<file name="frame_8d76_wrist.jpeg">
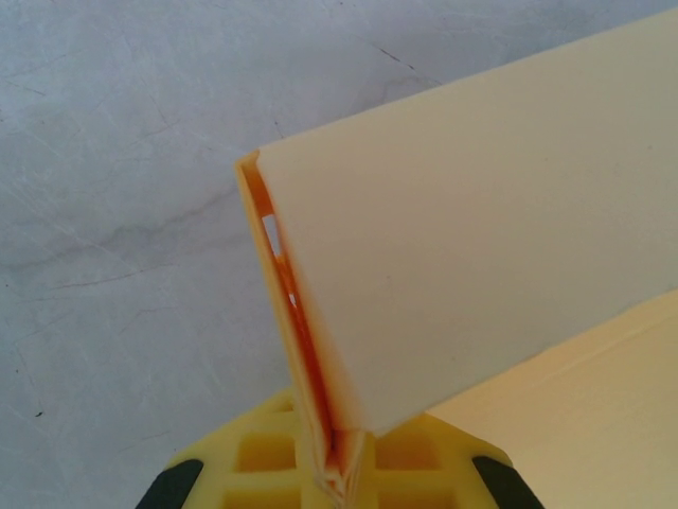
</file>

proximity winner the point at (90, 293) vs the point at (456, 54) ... point at (90, 293)
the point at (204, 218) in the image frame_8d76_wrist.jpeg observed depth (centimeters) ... 15.6
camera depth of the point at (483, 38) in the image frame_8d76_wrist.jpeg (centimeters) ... 18.9
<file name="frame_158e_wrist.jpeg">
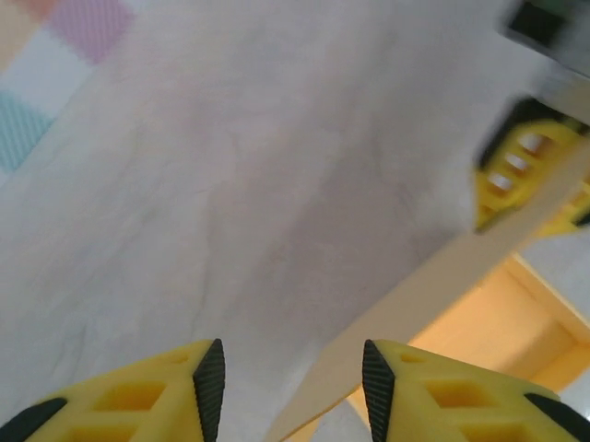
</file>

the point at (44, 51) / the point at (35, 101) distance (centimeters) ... 6.2
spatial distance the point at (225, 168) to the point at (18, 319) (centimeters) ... 29.5
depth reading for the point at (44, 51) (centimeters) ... 42.2
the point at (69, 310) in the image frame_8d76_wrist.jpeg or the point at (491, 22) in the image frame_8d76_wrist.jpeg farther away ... point at (491, 22) in the image frame_8d76_wrist.jpeg
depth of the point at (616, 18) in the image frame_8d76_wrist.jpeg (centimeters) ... 19.7
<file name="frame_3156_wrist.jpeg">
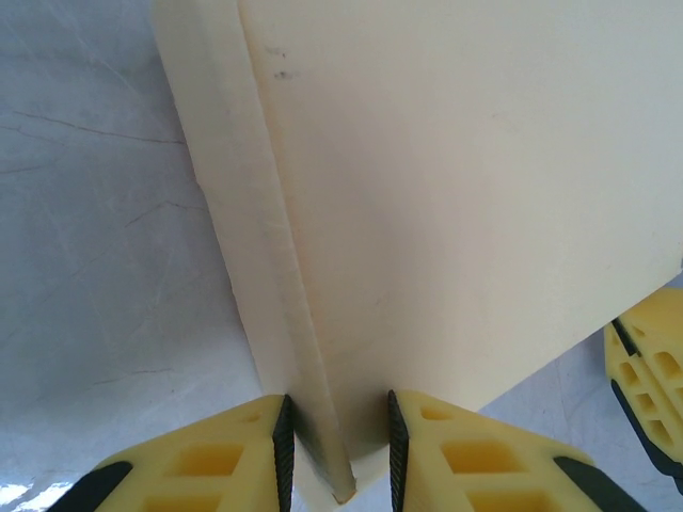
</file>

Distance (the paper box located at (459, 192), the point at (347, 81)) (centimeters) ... 3.4
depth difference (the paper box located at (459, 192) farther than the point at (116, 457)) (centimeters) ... 2.6
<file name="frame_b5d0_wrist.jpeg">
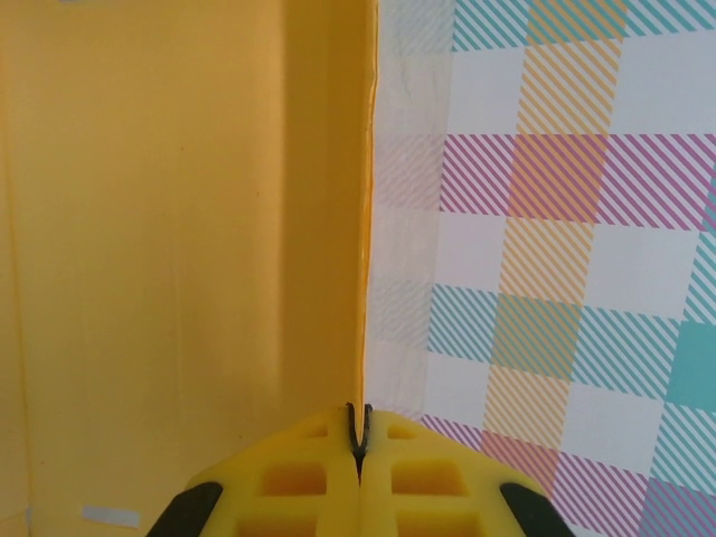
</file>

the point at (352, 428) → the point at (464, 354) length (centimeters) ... 48.1
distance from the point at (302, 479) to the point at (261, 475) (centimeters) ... 0.7
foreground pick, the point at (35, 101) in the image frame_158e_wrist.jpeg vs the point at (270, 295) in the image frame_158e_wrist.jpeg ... point at (270, 295) in the image frame_158e_wrist.jpeg
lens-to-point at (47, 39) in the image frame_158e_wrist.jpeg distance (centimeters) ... 41.7
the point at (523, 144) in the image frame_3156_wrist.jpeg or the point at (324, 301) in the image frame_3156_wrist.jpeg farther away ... point at (523, 144) in the image frame_3156_wrist.jpeg
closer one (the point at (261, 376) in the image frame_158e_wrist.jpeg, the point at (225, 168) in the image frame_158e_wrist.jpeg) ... point at (261, 376) in the image frame_158e_wrist.jpeg
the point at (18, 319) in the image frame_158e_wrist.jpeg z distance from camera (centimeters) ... 40.7
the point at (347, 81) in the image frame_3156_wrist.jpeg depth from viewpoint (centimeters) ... 7.2
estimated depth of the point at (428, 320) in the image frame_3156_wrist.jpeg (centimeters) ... 9.1
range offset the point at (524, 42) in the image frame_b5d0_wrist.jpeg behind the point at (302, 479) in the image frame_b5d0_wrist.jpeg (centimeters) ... 37.7
